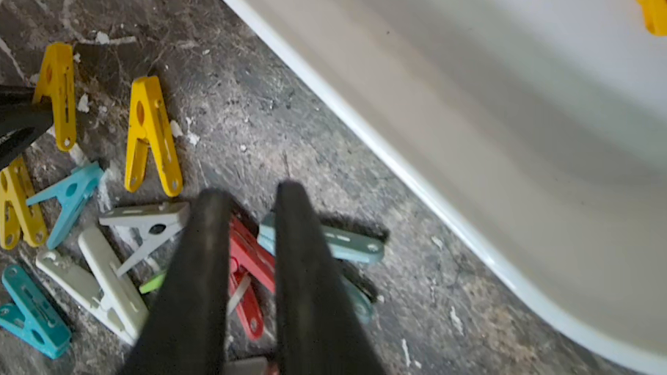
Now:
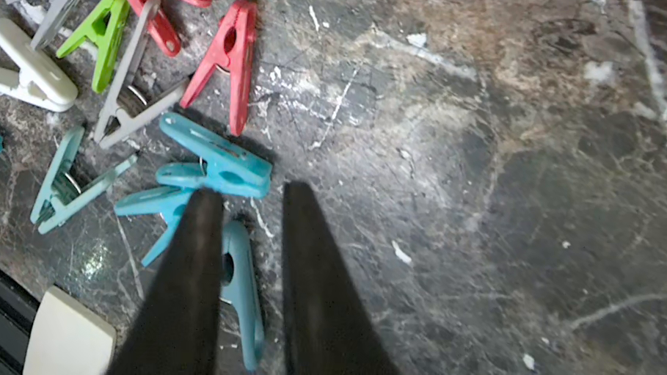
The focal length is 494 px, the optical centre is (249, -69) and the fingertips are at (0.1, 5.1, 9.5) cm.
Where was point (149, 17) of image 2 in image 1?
[239, 302]
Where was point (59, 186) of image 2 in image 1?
out of view
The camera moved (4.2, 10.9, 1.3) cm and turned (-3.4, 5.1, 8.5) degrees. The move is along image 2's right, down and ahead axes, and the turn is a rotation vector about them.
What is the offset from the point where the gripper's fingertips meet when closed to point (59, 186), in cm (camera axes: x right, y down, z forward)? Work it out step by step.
In image 1: out of view, so can't triangulate
Estimated depth ~ 25.7 cm
Right of the camera ~ -9.9 cm
Down from the camera ~ 12.4 cm
From the fingertips = (right, down, depth) - fingertips = (-9.9, 12.4, 25.7) - (0.1, 5.1, 9.5) = (-10.0, 7.3, 16.2) cm
Would closing now pinch that exact spot? no
